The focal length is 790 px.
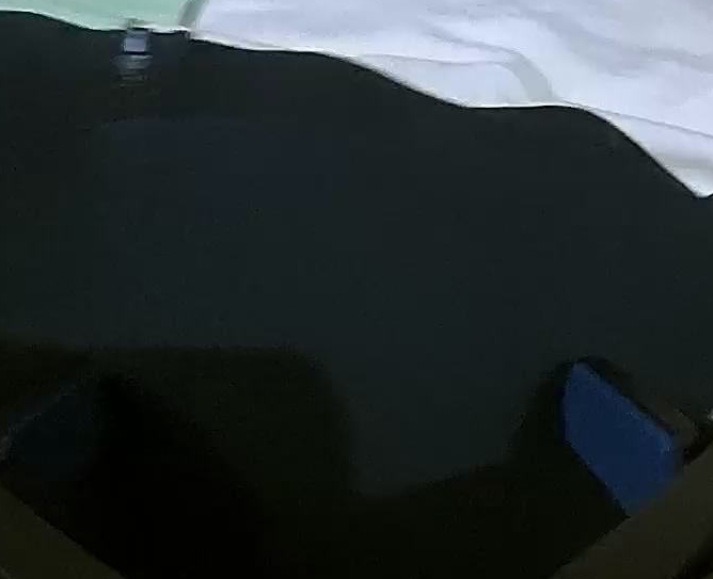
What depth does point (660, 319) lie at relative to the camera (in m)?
0.161

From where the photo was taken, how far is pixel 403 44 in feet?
0.837

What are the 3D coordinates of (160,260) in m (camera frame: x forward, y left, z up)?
(0.162, 0.040, 0.006)

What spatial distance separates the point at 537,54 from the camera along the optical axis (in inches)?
9.88

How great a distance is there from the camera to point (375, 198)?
0.167 metres

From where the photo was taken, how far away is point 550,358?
0.507 feet

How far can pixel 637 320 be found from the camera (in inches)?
6.32

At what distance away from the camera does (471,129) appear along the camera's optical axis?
176mm

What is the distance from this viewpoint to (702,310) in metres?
0.162

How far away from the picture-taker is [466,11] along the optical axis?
0.268 meters

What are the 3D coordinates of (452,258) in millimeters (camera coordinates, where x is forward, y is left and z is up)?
(164, -20, 6)

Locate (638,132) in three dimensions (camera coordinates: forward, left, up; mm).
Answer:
(227, -85, 46)

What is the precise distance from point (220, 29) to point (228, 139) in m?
0.110
